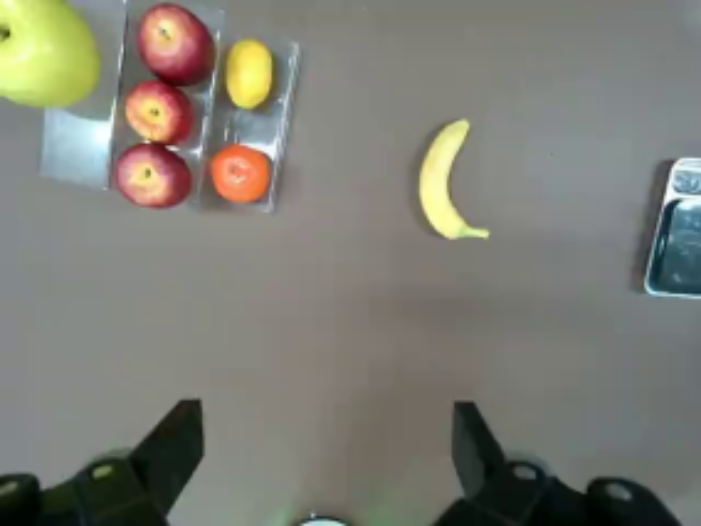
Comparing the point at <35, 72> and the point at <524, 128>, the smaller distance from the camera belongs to the point at <35, 72>.
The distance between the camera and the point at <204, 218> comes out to 0.631 m.
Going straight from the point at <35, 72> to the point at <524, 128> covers 0.583 m.
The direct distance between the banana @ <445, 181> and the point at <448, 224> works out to 0.061 m.
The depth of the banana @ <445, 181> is 0.608 m.
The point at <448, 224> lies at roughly 0.616 m from the camera.
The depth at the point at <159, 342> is 0.666 m.
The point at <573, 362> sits 0.683 m from the camera.
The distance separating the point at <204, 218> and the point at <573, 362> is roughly 0.623 m.
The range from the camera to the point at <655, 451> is 0.716 m.
